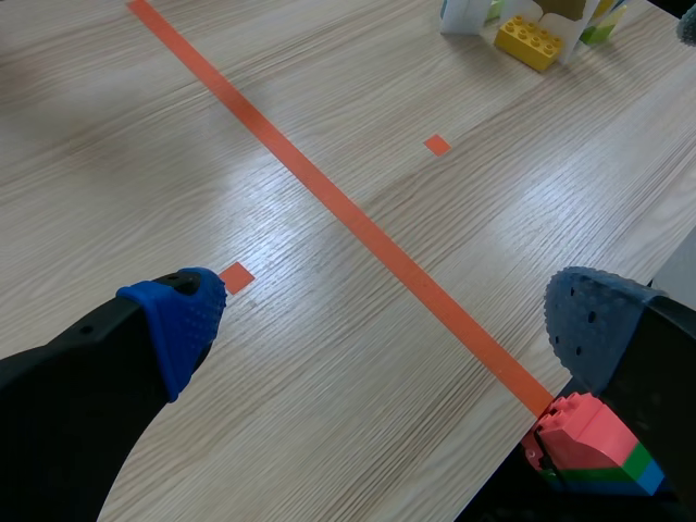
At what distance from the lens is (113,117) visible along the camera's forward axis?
354mm

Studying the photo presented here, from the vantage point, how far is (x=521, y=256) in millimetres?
337

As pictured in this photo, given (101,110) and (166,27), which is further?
(166,27)

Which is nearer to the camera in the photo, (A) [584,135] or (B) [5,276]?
(B) [5,276]

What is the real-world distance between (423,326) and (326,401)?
3.33 inches

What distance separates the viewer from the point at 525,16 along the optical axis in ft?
1.498

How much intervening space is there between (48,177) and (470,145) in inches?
13.63

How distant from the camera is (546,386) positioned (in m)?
0.290

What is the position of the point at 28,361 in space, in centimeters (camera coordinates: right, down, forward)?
(-4.7, 1.3, 6.1)

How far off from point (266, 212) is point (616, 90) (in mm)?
391

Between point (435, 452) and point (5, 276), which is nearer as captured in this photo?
point (435, 452)

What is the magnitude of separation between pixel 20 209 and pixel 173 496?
232 mm

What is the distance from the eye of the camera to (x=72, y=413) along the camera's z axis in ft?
0.219

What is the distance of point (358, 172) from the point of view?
0.356m

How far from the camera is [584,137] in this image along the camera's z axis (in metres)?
0.408

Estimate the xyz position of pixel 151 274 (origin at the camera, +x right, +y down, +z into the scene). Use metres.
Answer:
(-0.139, 0.003, 0.295)

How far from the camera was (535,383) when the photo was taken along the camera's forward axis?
0.950ft

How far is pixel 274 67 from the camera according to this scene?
0.402 meters

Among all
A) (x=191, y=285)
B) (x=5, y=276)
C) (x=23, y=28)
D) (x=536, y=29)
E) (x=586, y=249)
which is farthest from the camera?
(x=536, y=29)

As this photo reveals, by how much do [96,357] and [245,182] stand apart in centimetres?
28.5

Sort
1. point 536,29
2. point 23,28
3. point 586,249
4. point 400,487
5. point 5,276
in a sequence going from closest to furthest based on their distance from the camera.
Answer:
point 400,487 → point 5,276 → point 586,249 → point 23,28 → point 536,29

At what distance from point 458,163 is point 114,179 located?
281 mm

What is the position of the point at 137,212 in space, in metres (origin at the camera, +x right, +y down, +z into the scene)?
(-0.159, -0.042, 0.316)
